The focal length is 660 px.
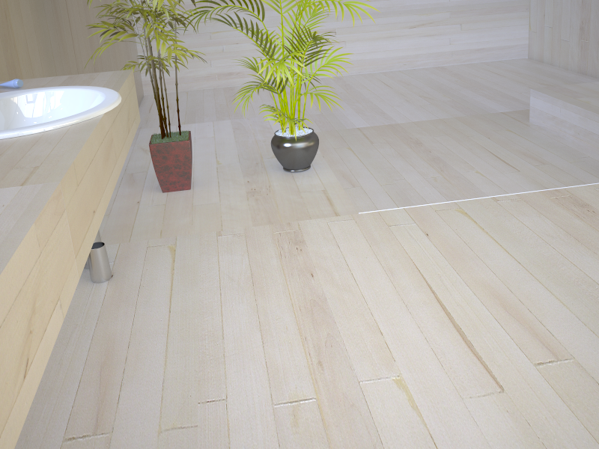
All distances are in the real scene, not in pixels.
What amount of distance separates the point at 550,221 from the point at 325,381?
1.34 metres

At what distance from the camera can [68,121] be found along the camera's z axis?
4.76 feet

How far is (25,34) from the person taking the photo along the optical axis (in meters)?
2.87

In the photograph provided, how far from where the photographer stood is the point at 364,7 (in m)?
7.32

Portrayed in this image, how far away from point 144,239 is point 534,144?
9.62 feet

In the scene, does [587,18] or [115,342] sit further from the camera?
[587,18]

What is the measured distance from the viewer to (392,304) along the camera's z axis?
218 centimetres

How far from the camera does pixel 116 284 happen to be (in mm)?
2459

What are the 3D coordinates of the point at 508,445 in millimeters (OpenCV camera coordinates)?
(475, 501, 1553)

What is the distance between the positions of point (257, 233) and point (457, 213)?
2.80ft

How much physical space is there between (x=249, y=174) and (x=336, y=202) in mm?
670

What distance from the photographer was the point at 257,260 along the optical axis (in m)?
2.56

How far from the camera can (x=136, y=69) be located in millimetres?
6902

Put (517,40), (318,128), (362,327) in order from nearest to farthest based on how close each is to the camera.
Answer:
(362,327), (318,128), (517,40)

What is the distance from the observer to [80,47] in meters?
4.05

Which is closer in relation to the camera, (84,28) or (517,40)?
(84,28)

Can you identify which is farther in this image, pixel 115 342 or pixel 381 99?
pixel 381 99

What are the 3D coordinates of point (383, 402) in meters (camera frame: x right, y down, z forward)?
(0.21, 0.45, 1.73)

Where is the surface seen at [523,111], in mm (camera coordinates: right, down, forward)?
(1860, -932, 5411)

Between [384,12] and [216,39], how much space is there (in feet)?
6.34

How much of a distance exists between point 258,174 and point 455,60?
4.96 metres

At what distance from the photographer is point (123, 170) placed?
12.4 feet

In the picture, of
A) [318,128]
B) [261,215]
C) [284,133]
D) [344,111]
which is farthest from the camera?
[344,111]
